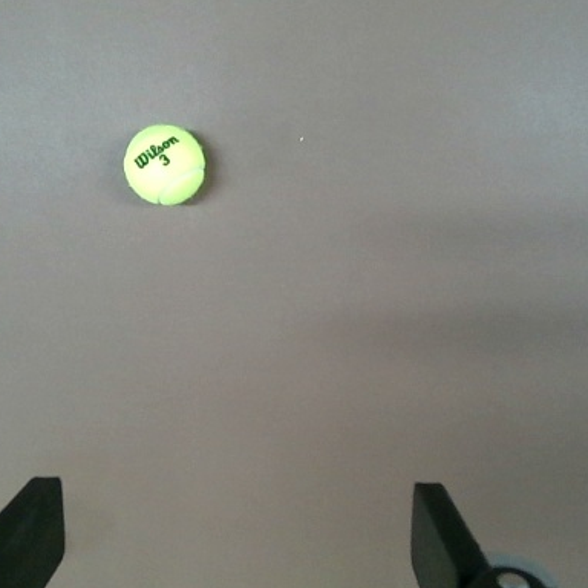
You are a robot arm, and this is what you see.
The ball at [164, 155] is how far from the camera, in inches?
19.3 in
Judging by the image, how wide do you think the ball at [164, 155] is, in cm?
6.7 cm
